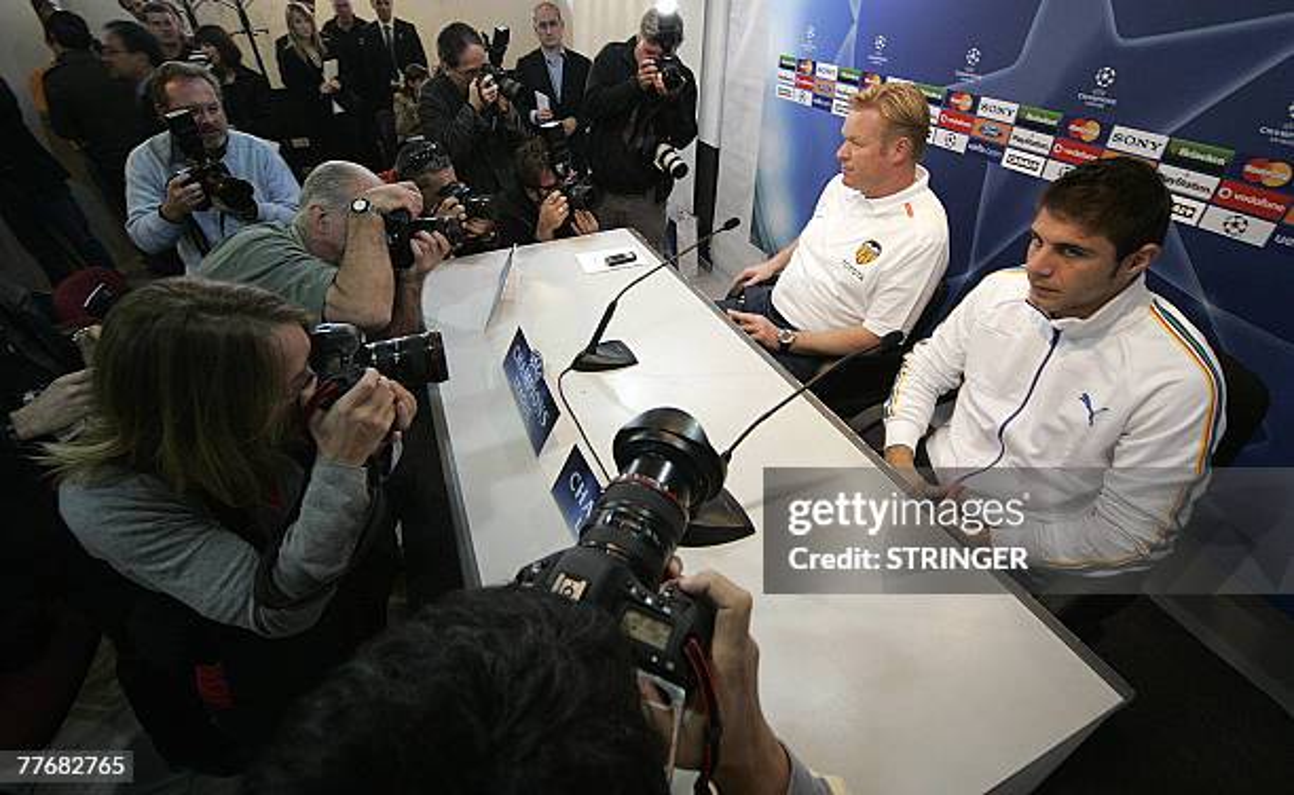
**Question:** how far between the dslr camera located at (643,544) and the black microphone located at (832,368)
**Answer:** 52.0 centimeters

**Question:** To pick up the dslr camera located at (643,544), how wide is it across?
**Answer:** 12.5 centimeters

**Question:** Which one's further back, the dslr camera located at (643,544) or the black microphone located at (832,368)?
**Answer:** The black microphone

